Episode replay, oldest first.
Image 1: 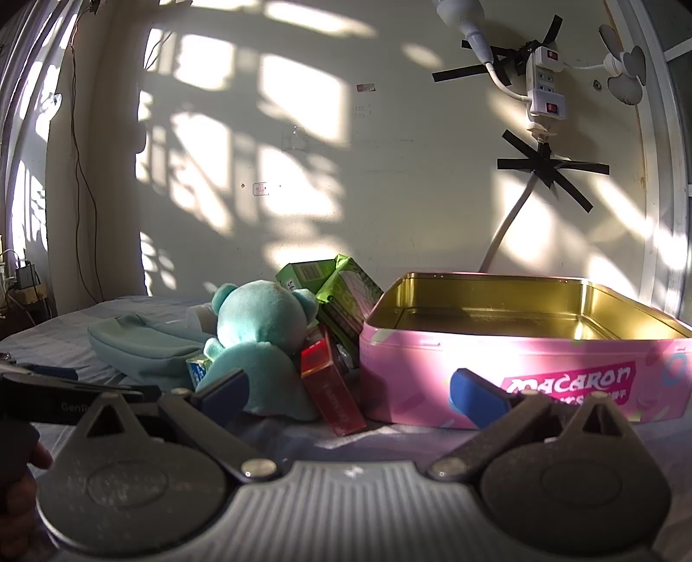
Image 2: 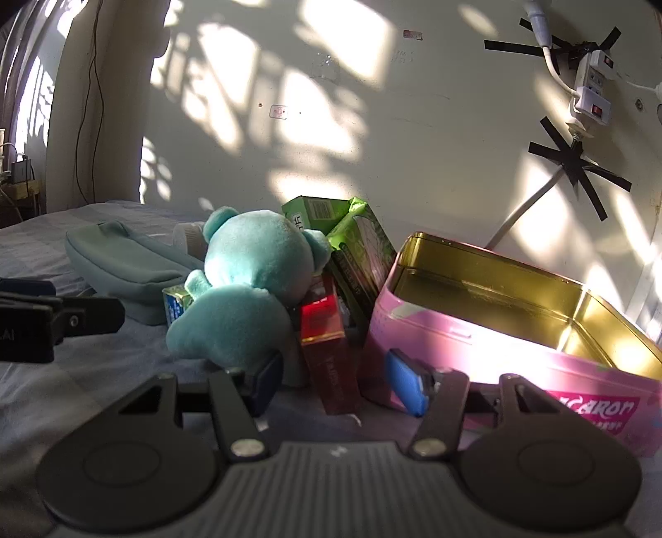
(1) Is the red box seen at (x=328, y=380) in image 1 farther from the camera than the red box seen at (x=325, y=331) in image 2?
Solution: Yes
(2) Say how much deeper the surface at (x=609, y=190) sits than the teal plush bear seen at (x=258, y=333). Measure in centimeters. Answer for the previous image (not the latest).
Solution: 21 centimeters
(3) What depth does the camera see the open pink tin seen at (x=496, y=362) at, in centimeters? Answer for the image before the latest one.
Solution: 19 centimeters
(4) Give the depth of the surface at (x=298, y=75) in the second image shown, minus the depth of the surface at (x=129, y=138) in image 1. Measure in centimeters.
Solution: -13 centimeters
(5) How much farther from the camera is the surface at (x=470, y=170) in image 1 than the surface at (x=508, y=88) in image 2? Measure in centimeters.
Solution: 12 centimeters
